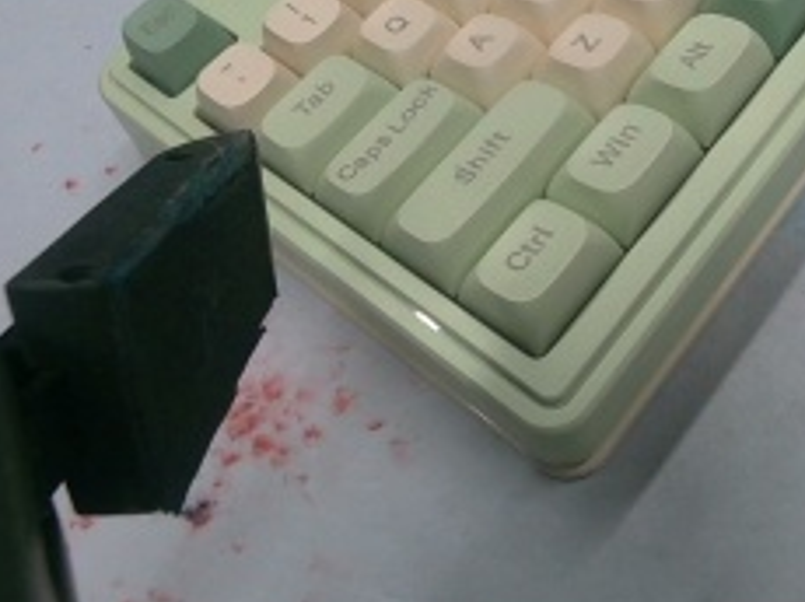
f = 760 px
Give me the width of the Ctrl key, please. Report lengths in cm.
Best guess: 2.1 centimetres.
